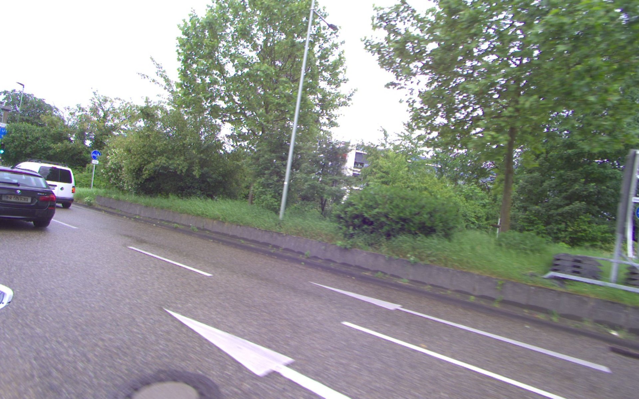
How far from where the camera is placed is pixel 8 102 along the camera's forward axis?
30.6 meters

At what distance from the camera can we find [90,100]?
1200 inches

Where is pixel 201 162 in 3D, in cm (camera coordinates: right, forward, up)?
(-527, 1448, 197)

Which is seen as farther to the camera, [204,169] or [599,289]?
[204,169]

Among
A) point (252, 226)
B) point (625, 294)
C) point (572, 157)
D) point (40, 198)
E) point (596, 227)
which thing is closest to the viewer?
point (625, 294)

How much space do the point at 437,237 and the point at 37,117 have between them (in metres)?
38.0

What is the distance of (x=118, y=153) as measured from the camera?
673 inches

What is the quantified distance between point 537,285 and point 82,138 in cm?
3502

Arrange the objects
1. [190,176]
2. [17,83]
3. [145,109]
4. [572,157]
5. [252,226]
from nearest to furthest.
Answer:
[252,226] < [145,109] < [190,176] < [572,157] < [17,83]

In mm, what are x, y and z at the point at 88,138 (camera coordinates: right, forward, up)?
(-22341, 31544, 6475)

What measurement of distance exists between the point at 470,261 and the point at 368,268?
8.24 ft

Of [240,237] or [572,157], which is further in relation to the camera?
[572,157]

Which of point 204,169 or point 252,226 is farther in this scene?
point 204,169

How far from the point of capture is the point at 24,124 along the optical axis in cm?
2726

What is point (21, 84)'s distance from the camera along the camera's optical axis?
3017 centimetres

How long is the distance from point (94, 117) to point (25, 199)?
28.9 metres

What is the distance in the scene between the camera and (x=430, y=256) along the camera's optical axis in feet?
26.2

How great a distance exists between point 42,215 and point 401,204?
872 cm

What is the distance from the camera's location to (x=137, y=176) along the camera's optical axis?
15713 mm

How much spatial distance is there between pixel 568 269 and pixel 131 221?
14.8 m

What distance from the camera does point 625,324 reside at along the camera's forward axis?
235 inches

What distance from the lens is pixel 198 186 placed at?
15.1 metres

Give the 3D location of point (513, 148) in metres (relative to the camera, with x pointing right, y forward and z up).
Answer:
(5.46, 9.30, 1.64)
